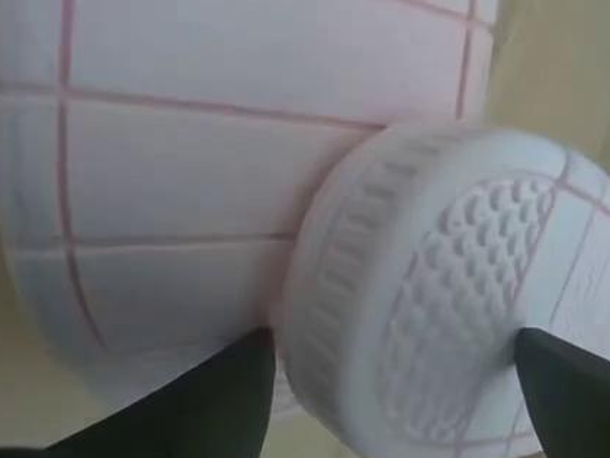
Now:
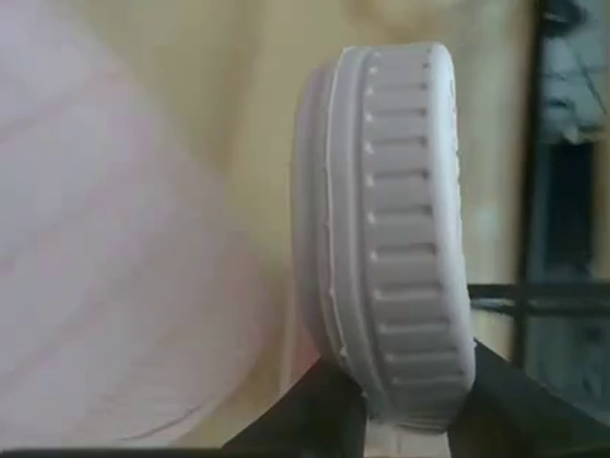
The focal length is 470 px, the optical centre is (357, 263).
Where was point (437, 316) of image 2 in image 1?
moved
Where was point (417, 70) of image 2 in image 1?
moved
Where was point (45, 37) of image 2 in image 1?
out of view
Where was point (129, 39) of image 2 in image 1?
out of view
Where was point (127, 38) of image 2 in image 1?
out of view
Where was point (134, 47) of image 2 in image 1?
out of view
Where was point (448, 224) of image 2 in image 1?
moved
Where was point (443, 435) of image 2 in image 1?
on the gripper
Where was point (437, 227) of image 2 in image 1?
moved
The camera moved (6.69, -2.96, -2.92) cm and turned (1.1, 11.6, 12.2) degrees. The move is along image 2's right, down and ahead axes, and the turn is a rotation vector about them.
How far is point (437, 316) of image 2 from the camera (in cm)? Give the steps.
In image 1: it moved, so can't triangulate
Depth by eye ≈ 7.3 cm
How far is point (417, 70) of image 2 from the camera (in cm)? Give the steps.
In image 1: it moved, so can't triangulate
Depth by eye ≈ 7.9 cm
